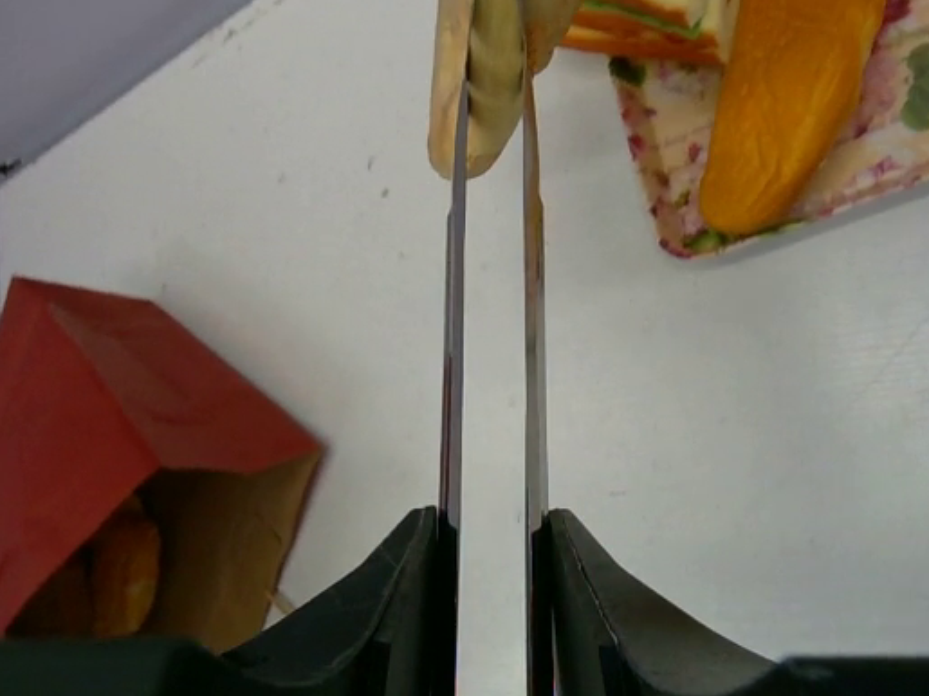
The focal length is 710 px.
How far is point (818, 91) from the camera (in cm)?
28.9
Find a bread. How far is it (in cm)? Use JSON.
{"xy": [810, 17], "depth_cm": 28.9}
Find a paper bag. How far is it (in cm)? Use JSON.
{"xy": [105, 404], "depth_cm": 42.4}
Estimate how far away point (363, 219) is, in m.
0.48
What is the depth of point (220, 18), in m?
0.59
